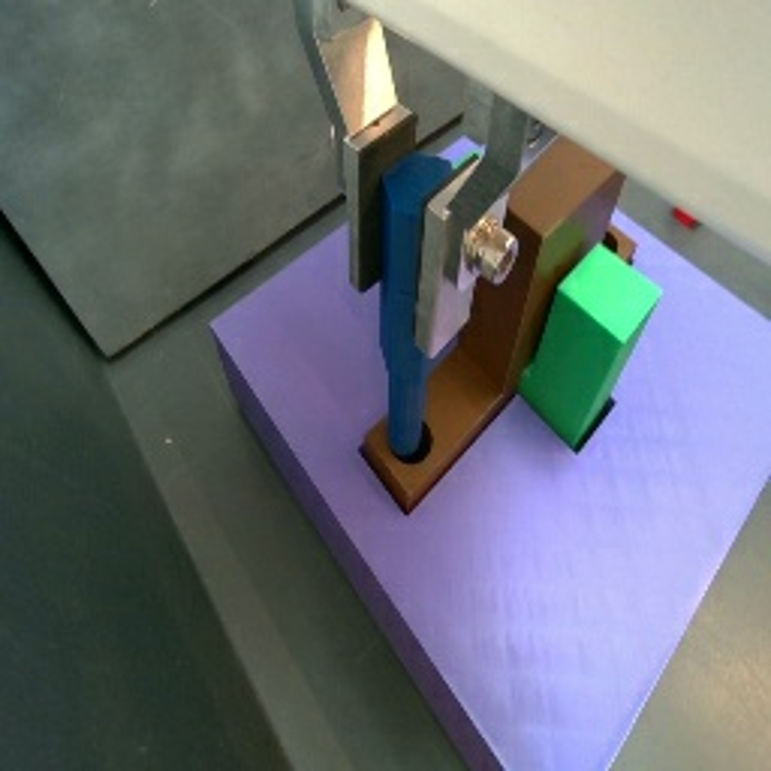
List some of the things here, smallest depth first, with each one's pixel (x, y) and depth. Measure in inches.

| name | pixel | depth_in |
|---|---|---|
| brown bracket | [561, 209] | 6.8 |
| green block | [597, 317] | 7.1 |
| purple base block | [543, 591] | 7.4 |
| red object | [679, 215] | 14.8 |

